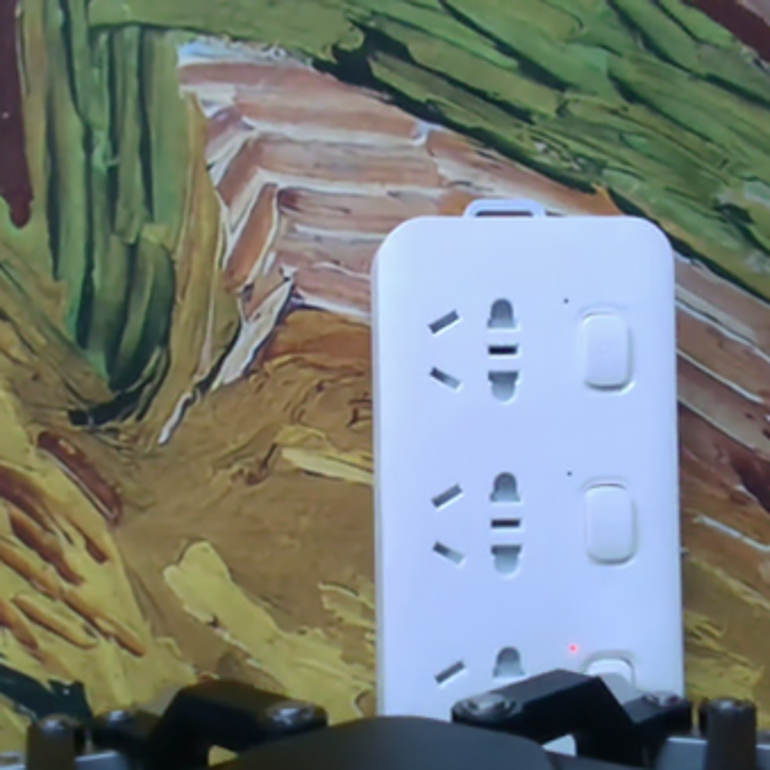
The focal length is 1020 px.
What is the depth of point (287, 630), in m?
0.27
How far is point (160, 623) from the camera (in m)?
0.26
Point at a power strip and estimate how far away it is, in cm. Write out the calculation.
Location: (525, 455)
Edges: (374, 460), (676, 454)
Size in pixels = sqrt((676 - 374)^2 + (460 - 454)^2) = 302 px
Real size: about 7.3 cm
Depth = focal length * real size / size in pixels = 1020 * 7.3 / 302 = 24.7 cm
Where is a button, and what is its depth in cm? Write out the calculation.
Location: (605, 353)
Edges: (605, 310), (605, 389)
Size in pixels = 389 - 310 = 79 px
Real size: about 1.9 cm
Depth = focal length * real size / size in pixels = 1020 * 1.9 / 79 = 24.5 cm
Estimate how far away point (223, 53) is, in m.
0.27
